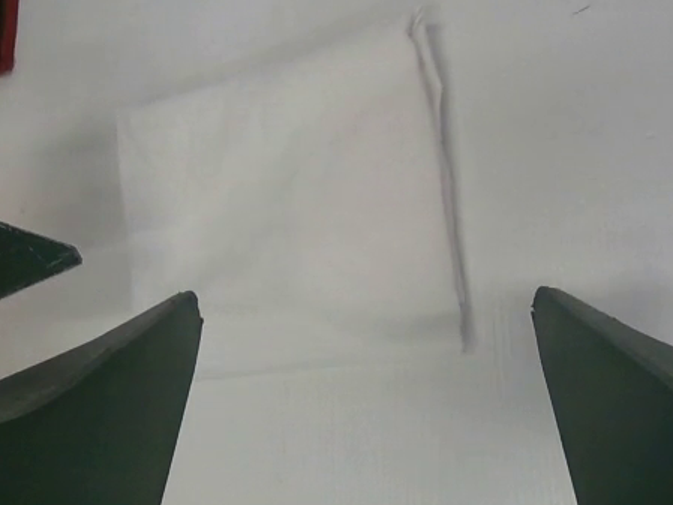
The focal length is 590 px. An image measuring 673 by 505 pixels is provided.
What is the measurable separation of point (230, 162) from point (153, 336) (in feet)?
1.148

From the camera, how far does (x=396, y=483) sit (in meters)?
0.377

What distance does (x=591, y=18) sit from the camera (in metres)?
0.341

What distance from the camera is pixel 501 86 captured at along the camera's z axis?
0.364 m

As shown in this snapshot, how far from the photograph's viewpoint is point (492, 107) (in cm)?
36.6

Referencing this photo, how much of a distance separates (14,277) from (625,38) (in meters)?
0.381

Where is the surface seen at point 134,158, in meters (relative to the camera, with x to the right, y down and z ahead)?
(-0.173, -0.081, 0.507)

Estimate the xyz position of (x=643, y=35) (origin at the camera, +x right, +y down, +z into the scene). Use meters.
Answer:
(0.180, -0.127, 0.326)

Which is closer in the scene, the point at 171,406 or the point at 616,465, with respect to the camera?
the point at 616,465

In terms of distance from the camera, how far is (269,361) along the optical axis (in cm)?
42.9

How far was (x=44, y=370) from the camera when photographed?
0.324ft

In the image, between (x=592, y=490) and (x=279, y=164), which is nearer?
(x=592, y=490)

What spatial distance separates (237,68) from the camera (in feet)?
1.523

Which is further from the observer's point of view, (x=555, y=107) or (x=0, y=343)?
(x=0, y=343)

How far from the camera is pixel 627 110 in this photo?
0.328 meters

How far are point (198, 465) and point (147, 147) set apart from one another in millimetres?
260

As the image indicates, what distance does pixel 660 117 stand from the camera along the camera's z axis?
1.048 feet

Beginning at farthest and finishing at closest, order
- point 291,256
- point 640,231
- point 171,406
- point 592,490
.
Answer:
point 291,256, point 640,231, point 171,406, point 592,490

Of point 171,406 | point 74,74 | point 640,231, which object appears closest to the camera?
point 171,406

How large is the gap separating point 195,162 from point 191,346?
349 mm

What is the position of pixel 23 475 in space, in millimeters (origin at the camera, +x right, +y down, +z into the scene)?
(-41, 29, 79)

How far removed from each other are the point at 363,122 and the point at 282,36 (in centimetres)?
10.3

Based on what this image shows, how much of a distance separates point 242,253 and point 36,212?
0.244 meters
